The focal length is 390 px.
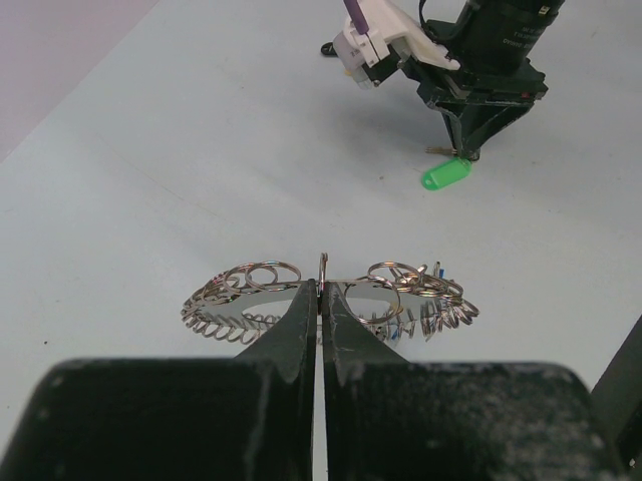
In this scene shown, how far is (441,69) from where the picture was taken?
27.4 cm

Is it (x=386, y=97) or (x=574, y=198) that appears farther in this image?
(x=386, y=97)

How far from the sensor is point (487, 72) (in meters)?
0.270

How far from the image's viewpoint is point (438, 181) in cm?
38.4

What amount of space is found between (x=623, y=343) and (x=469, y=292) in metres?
0.121

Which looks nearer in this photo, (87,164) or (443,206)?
(443,206)

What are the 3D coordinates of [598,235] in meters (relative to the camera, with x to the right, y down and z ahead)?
(0.238, -0.007, 0.337)

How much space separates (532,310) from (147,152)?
0.454m

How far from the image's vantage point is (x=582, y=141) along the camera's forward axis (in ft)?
1.208

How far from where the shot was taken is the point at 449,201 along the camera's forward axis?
14.80 inches

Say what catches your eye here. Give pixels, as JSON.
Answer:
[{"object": "keyring", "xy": [251, 296]}]

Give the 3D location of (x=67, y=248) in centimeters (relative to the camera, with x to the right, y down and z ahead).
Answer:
(-30.2, 0.5, 45.7)

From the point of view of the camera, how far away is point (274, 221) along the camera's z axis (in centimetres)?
40.9

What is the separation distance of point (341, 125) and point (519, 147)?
0.182m

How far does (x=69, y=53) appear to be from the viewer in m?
0.520

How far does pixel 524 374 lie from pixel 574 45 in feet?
1.616

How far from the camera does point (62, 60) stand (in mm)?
518

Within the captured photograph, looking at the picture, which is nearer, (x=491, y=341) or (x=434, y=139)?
(x=491, y=341)
